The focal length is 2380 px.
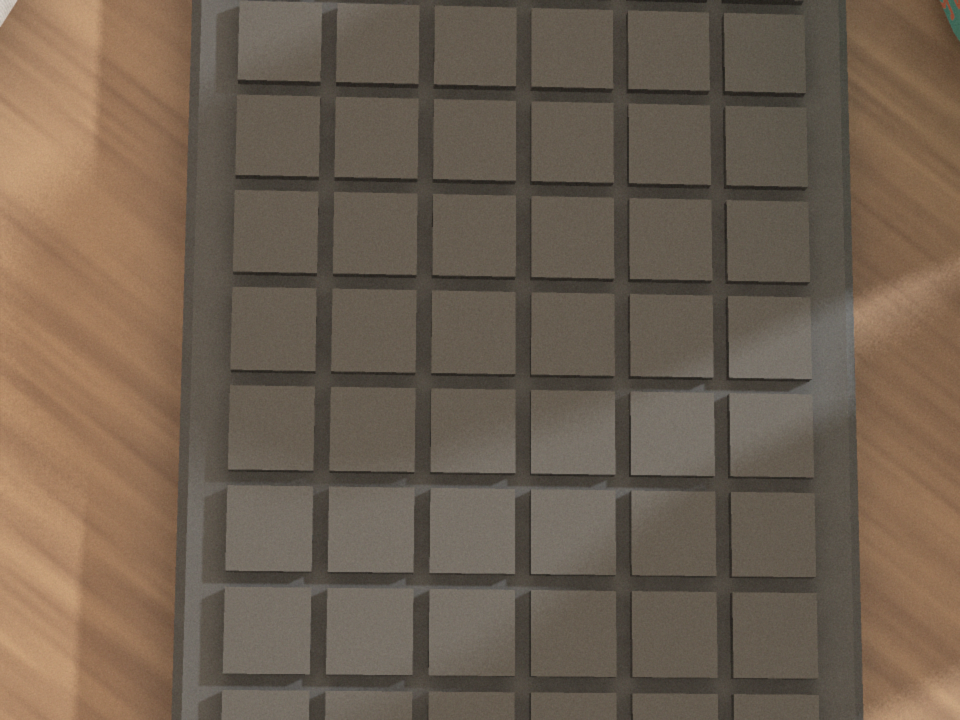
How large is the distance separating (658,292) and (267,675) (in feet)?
0.343

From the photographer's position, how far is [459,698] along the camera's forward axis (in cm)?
44.1

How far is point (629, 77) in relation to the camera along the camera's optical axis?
1.526ft

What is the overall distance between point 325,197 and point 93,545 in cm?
8.1

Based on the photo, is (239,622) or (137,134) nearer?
(239,622)

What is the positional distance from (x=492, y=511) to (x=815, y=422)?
0.065 metres

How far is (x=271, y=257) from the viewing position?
0.454m

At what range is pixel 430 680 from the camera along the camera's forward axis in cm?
44.4

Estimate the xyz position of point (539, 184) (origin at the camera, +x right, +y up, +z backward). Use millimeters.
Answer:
(12, 34, -462)

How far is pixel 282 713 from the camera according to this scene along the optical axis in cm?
43.8

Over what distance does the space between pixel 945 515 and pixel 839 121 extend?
81mm

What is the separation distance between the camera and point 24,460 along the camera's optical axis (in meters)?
0.461

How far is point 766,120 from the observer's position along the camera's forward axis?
465mm

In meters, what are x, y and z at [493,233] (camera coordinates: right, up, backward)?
(0.003, 0.024, -0.457)

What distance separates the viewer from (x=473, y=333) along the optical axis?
0.454 metres

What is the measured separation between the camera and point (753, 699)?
44.4 cm

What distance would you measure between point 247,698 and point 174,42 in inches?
5.26

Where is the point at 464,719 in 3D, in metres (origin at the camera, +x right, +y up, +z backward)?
(-0.003, -0.066, -0.440)

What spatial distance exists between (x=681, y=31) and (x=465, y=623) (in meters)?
0.124
